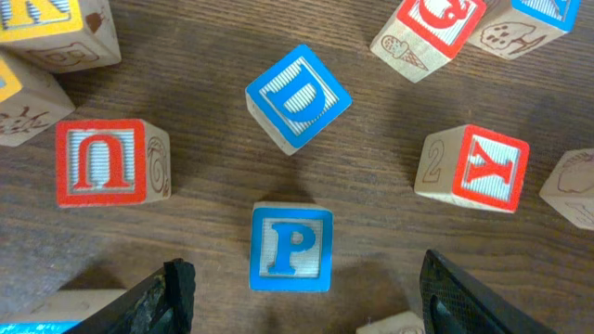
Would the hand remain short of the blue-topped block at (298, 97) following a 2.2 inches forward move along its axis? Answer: No.
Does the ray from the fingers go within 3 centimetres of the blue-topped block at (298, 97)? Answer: No.
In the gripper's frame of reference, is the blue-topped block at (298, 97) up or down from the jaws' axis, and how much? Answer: Up: 1.8 inches.
